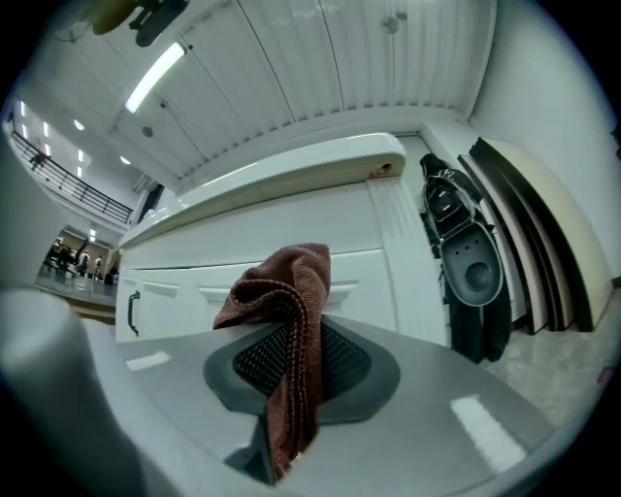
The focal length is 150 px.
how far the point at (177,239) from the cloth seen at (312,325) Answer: approx. 35.0 centimetres
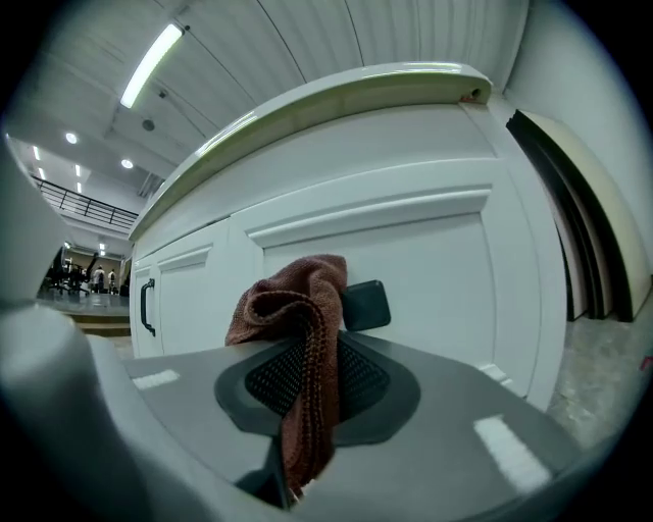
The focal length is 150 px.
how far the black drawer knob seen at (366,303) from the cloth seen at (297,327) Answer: approx. 4.8 centimetres
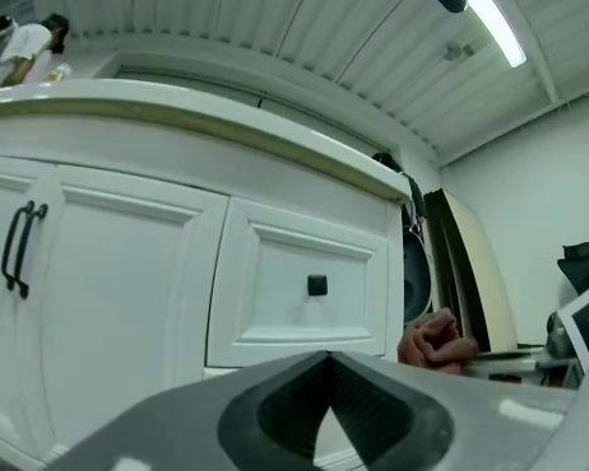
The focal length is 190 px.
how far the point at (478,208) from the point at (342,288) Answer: approx. 271.2 centimetres
